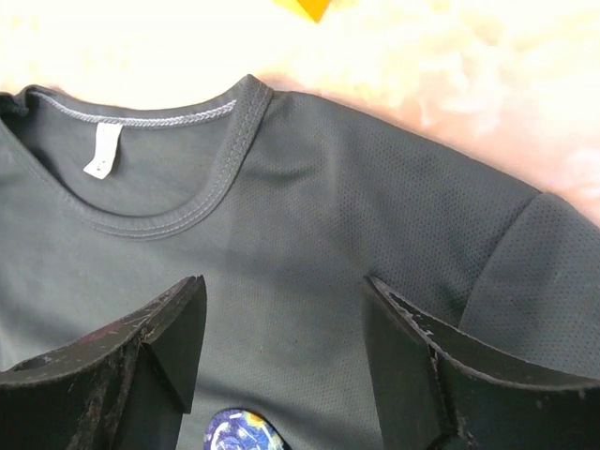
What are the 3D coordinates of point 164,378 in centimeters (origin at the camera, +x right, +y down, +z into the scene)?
(-3.3, 3.7, 9.7)

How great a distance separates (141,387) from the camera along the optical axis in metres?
0.083

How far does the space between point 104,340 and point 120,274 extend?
0.420 feet

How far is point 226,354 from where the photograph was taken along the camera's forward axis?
0.565ft

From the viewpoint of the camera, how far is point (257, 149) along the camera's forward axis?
0.167 meters

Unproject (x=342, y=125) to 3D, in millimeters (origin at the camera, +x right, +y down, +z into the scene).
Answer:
(16, -37, 151)

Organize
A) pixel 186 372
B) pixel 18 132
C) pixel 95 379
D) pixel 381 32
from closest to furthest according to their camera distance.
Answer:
pixel 95 379
pixel 186 372
pixel 381 32
pixel 18 132

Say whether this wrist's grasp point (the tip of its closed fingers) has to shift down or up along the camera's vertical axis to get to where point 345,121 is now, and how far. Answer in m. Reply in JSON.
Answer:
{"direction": "up", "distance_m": 0.060}

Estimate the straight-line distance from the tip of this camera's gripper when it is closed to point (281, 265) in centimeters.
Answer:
1.2

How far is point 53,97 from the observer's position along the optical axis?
24.0 centimetres

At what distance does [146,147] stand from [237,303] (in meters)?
0.092

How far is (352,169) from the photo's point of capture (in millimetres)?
149

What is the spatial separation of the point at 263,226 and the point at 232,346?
53 mm

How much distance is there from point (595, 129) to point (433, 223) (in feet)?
0.175

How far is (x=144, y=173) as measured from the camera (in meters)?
0.200

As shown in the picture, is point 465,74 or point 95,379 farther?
point 465,74

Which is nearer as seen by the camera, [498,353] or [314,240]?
[498,353]

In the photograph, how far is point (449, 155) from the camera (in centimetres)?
13.5

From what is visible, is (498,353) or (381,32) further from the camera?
(381,32)

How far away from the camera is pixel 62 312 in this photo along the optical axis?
224mm

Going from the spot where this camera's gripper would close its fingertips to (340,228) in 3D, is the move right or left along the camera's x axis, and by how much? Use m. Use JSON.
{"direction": "right", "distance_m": 0.022}

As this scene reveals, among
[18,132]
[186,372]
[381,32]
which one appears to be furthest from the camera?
[18,132]

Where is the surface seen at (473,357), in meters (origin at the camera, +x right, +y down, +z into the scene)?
(0.033, 0.025, 0.078)

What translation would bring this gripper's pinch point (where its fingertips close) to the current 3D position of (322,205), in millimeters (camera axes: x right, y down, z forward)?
(15, -29, 5)

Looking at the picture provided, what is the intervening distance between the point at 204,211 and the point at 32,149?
0.487ft

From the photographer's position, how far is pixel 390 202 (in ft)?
0.467

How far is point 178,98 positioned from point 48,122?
0.104 metres
